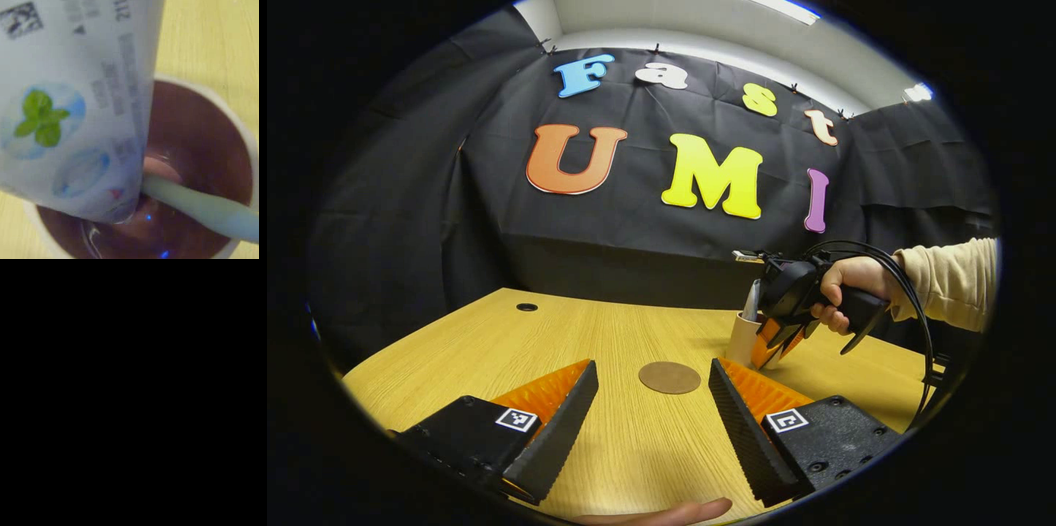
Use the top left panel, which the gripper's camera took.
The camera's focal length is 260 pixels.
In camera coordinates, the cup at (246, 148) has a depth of 3.6 inches.
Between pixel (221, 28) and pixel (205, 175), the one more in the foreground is pixel (205, 175).
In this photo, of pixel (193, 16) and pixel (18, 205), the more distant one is pixel (193, 16).
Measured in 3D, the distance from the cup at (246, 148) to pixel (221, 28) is 7.3 inches.
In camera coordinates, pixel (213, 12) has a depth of 9.3 inches.
